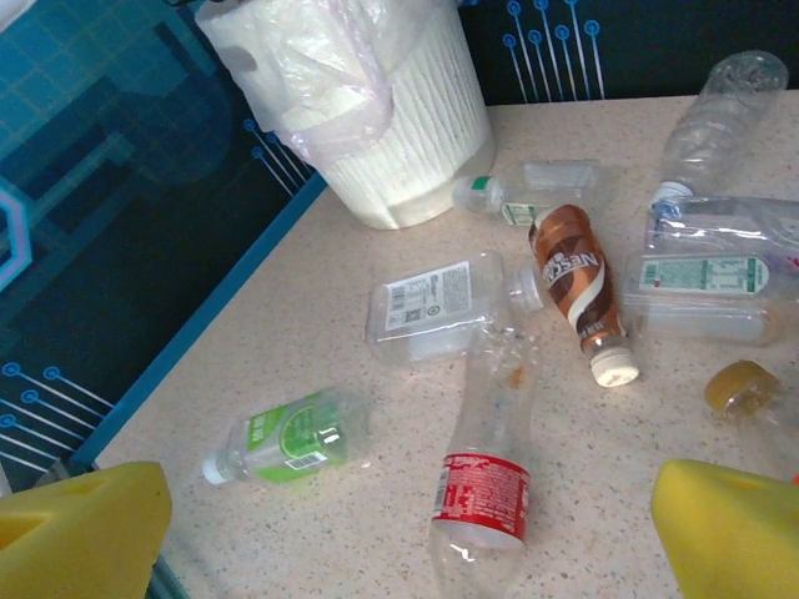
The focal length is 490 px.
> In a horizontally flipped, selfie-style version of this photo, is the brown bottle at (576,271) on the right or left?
left
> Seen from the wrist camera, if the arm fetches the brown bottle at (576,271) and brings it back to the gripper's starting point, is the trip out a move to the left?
no
